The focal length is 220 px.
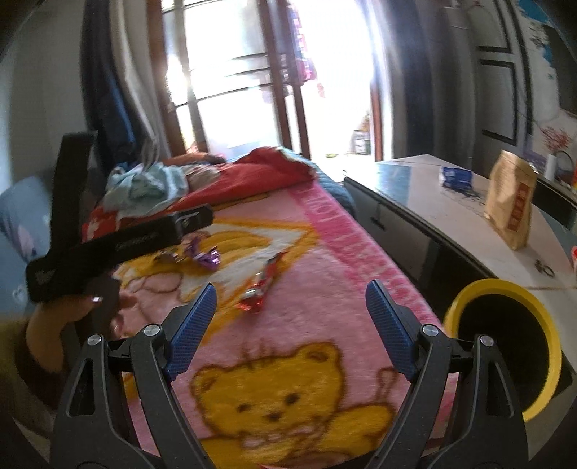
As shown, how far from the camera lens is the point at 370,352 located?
190 mm

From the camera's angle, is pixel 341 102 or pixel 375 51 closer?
pixel 375 51

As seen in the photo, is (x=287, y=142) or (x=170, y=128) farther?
(x=287, y=142)

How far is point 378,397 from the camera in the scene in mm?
147

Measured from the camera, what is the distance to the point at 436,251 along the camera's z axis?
0.568 metres

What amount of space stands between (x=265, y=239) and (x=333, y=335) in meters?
0.217

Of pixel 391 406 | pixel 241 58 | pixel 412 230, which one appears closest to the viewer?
pixel 391 406

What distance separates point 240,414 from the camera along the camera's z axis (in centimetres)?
14.9

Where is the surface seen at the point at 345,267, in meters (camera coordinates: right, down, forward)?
(0.080, 0.053, 0.305)

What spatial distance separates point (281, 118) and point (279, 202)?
4.087 ft

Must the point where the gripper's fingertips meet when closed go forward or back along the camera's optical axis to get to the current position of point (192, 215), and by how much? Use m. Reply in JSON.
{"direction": "forward", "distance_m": 0.030}

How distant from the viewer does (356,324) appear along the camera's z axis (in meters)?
0.223

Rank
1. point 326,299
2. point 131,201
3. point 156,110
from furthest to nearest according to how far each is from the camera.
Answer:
point 156,110, point 131,201, point 326,299

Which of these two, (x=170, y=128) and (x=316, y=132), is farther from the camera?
(x=316, y=132)

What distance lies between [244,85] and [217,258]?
1.513m

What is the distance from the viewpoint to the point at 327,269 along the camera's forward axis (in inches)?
12.08

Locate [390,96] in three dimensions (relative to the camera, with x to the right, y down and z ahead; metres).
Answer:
(0.785, -1.030, 1.371)

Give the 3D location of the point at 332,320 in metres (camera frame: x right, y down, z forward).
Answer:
(0.050, 0.103, 0.233)

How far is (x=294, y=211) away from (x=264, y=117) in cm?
136.1

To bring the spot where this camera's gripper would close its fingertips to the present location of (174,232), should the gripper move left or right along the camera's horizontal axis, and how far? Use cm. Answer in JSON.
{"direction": "left", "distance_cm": 6.8}

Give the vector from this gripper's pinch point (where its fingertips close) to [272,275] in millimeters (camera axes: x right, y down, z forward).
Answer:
(-24, 27, 174)

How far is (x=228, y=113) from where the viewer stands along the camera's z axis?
1.441 m

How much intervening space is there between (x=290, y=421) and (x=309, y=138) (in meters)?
1.795

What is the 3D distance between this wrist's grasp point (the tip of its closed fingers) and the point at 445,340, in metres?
0.090

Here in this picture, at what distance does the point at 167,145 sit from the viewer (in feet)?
4.397

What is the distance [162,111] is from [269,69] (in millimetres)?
823

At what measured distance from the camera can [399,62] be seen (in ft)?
3.795
